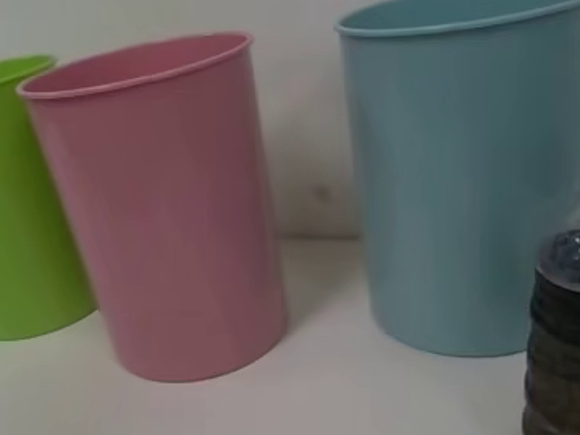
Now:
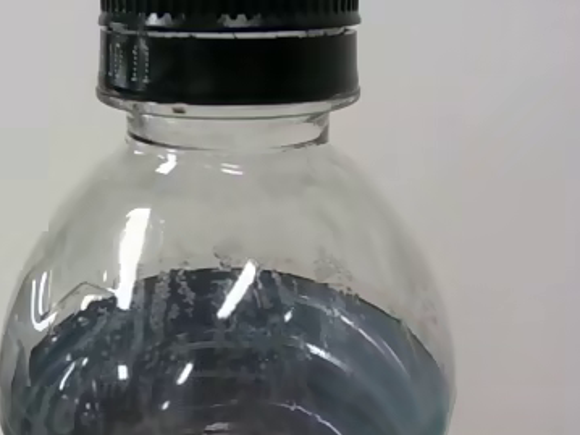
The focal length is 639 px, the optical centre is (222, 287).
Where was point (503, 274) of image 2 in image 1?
out of view
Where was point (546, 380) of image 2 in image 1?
out of view
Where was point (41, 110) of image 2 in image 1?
out of view
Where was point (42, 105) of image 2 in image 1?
out of view
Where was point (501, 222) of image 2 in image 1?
out of view
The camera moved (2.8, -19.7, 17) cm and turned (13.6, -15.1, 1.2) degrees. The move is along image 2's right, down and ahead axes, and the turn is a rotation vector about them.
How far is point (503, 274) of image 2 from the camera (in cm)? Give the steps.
In image 1: out of view, so can't triangulate
Depth ≈ 34.7 cm
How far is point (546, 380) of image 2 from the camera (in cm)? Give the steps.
In image 1: out of view, so can't triangulate
Depth ≈ 35.4 cm
